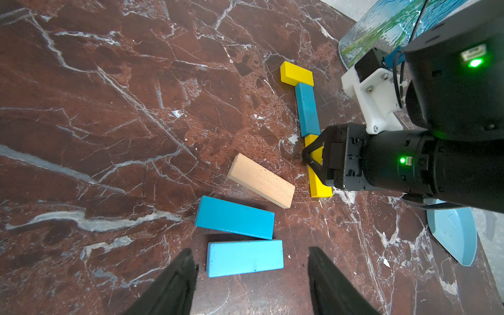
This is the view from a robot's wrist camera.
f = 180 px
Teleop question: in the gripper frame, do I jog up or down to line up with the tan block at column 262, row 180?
Down.

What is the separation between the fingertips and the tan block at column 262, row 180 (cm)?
About 13.0 cm.

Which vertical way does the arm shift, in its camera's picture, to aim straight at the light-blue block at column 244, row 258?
Down.

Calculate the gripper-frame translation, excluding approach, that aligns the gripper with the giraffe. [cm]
Right by 9.3 cm, up by 2.2 cm.

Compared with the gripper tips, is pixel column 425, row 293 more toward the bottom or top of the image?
Bottom.

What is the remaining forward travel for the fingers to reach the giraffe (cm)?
About 23.1 cm.

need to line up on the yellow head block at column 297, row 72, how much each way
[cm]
Right by 8.1 cm, up by 7.2 cm.

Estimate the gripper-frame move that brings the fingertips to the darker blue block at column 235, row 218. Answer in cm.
Left by 1.7 cm, down by 5.7 cm, forward by 8.4 cm.

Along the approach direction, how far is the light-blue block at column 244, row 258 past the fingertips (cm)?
About 6.1 cm.

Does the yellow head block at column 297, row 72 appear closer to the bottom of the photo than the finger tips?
No.

